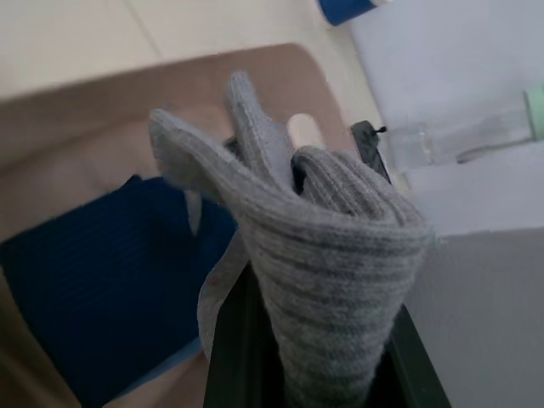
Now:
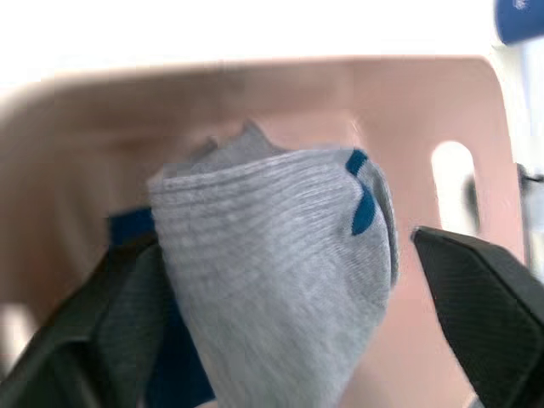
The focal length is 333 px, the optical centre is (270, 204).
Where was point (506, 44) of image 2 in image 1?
[334, 25]
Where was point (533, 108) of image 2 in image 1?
[367, 72]
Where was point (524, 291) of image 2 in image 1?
on the gripper
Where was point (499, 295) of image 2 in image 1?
on the gripper
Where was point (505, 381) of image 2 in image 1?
on the gripper
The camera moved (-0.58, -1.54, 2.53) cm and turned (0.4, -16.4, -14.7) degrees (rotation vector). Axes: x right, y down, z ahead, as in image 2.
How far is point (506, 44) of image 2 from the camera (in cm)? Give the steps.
Same point in image 1: (334, 25)
Lens distortion: too large to triangulate
Depth by eye ≈ 38.5 cm
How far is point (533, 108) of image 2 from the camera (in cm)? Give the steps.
Same point in image 1: (367, 72)
Lens distortion: too large to triangulate
Depth by eye ≈ 46.4 cm
